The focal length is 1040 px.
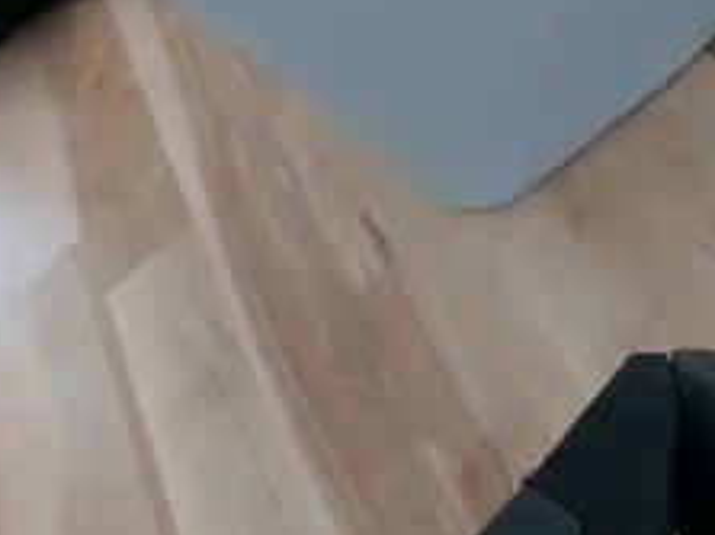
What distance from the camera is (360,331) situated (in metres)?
0.34

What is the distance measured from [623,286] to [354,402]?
0.09 meters

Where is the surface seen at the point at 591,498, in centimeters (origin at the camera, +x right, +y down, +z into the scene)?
(1.6, 1.6, 7.2)

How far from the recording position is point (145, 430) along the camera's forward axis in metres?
0.38

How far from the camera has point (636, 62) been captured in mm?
295

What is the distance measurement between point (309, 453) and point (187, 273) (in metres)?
0.10

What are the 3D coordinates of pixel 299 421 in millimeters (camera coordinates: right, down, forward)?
(-16, 48, 338)

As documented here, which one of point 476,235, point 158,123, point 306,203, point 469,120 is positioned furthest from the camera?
point 158,123

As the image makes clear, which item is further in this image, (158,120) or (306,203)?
(158,120)

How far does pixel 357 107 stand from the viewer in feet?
0.89

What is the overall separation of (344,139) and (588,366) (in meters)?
0.14

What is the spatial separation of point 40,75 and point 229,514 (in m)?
0.28

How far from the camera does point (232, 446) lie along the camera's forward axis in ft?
1.15

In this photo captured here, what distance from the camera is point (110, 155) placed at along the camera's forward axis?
46.3 cm

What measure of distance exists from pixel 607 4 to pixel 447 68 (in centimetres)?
4.9

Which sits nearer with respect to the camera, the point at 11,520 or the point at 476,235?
the point at 476,235

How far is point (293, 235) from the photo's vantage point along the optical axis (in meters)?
0.38

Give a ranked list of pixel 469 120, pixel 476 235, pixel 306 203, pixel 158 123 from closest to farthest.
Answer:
1. pixel 469 120
2. pixel 476 235
3. pixel 306 203
4. pixel 158 123

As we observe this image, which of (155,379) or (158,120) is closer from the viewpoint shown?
(155,379)

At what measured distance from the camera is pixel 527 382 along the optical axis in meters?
0.29

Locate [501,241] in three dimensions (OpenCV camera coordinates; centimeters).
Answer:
(4.5, -0.8, 32.0)

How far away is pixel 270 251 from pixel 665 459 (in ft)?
1.01

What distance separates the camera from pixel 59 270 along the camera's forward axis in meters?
0.45
